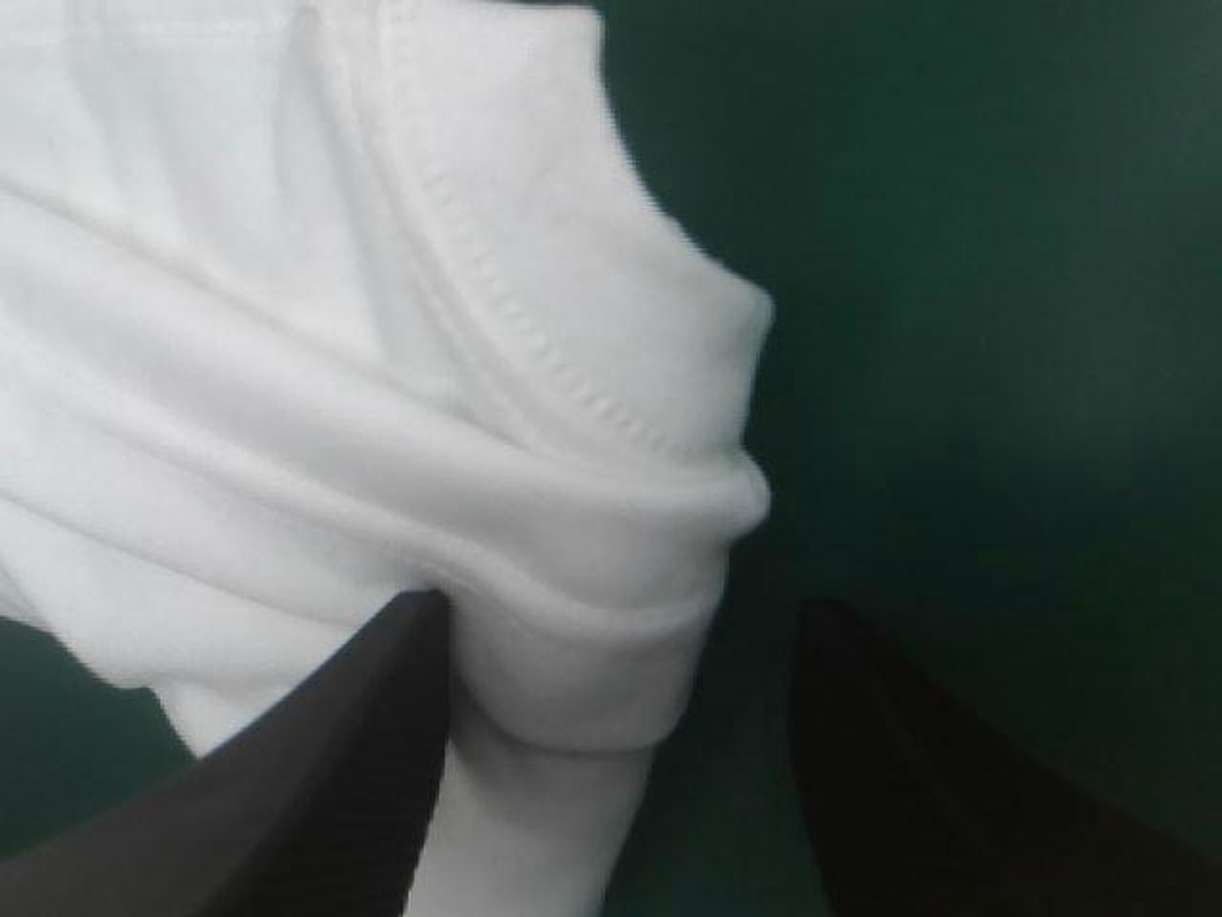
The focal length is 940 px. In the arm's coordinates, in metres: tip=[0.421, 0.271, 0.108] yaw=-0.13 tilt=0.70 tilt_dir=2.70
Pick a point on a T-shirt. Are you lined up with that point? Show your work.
T-shirt: pixel (573, 478)
Spot straight below the gripper: (619, 662)
Gap right in the image: about 0.002 m
Gap up in the image: about 0.026 m
Image right, in the arm's axes = (cos(yaw), sin(yaw)) = (cos(-0.13), sin(-0.13)) = (0.992, -0.130)
Image up, in the arm's axes = (-sin(yaw), cos(yaw)) = (0.130, 0.992)
Move = gap right * image right + gap up * image up = 0.002 * (0.992, -0.130) + 0.026 * (0.130, 0.992) = (0.005, 0.026) m
Target = tip + move = (0.421, 0.271) + (0.005, 0.026) = (0.426, 0.297) m
Length of the move = sqrt(0.005^2 + 0.026^2) = 0.026 m
Lined up (within 0.02 m)? 0.026 >= 0.02, so no
